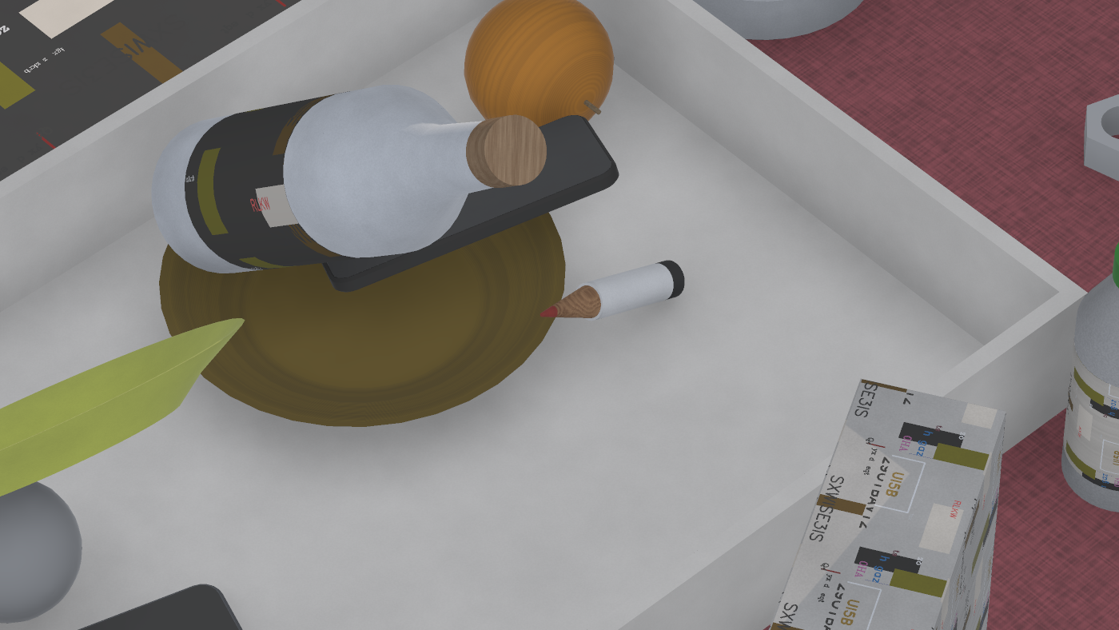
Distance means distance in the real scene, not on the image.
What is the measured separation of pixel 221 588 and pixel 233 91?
27.8cm

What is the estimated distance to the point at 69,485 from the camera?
1949 mm

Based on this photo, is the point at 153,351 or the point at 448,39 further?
the point at 448,39

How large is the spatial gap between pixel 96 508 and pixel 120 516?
13mm

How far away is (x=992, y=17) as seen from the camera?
7.071 ft

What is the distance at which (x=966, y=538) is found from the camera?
1.665 m

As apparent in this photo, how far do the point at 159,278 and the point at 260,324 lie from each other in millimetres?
62

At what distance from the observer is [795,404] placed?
1.974 metres

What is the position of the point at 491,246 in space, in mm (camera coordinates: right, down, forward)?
(-33, -33, 2035)

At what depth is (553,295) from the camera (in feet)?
6.539

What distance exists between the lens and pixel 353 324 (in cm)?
200.9

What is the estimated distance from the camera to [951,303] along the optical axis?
200.0 centimetres

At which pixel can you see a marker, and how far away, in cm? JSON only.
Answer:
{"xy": [621, 292], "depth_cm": 198.1}

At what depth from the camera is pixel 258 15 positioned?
306.3cm

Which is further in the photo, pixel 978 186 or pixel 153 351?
pixel 978 186

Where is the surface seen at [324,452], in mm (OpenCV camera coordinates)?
(-110, 65, 1960)

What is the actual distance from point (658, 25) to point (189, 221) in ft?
0.876
